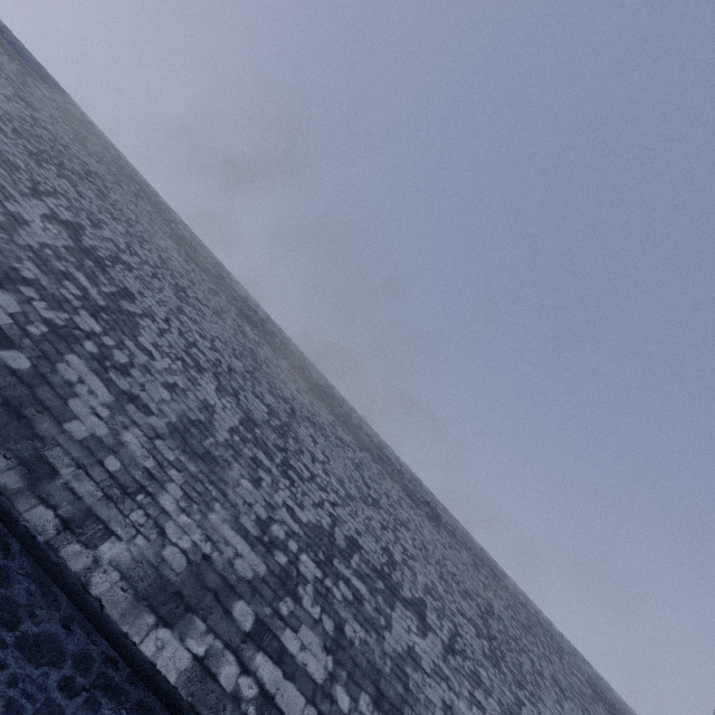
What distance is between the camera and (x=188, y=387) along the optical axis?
6973 mm

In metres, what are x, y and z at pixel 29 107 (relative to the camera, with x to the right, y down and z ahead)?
(-9.15, -6.97, 9.98)

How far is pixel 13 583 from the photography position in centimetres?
358

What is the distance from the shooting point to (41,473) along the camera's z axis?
402cm

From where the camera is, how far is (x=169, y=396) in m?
6.40

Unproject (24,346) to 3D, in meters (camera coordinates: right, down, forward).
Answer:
(-4.58, -0.15, 4.91)

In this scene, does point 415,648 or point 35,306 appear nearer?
point 35,306

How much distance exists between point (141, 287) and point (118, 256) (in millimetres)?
1000

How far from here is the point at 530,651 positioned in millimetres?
9812

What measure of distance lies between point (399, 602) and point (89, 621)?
548 centimetres

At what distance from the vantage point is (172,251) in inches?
421

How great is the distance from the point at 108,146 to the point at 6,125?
440 centimetres

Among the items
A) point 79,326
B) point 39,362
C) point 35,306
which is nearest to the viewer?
point 39,362

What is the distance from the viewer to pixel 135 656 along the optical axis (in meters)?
3.56

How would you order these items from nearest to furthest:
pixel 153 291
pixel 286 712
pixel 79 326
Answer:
pixel 286 712 < pixel 79 326 < pixel 153 291

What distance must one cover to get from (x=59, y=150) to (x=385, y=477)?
12.9 meters

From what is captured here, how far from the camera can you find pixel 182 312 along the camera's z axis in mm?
8750

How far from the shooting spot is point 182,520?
4906mm

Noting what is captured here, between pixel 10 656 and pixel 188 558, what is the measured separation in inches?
65.3

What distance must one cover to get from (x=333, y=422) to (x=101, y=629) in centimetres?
769

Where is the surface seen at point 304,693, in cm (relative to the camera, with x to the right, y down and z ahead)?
(-67, 423, 450)

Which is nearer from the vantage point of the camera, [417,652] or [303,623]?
[303,623]

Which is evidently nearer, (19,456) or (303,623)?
(19,456)
